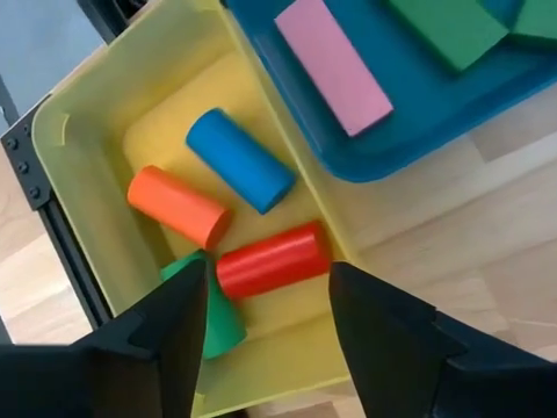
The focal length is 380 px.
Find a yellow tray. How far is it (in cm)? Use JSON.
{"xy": [77, 151], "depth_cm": 22.8}
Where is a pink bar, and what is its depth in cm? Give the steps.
Pixel: (332, 64)
Opposite edges: (311, 78), (355, 49)
Size in the image = √((355 - 311)² + (78 - 49)²) = 53 px
Real size ≈ 2.5 cm
Distance = focal length · real size / size in the image = 380 · 2.5 / 53 = 17.9 cm
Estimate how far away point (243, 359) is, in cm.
22.3
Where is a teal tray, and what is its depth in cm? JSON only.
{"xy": [407, 128], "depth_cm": 19.3}
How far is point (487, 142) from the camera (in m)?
0.18
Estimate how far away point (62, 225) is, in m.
0.27
